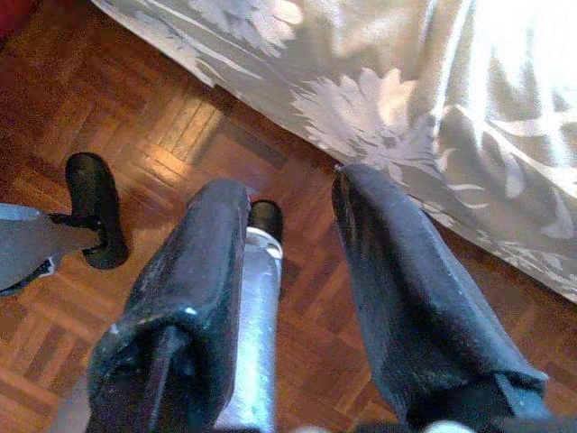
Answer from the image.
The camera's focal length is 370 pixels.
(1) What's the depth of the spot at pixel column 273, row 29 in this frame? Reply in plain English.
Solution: Roughly 237 millimetres.
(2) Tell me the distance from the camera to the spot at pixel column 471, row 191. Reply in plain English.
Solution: Somewhere near 297 millimetres.
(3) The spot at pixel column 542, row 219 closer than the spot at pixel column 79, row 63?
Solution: yes
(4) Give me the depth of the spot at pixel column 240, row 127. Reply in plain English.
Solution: Somewhere near 627 millimetres.
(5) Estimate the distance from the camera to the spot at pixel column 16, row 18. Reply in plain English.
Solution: 569 millimetres from the camera.
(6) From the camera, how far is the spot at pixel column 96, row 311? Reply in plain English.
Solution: 661 millimetres from the camera.
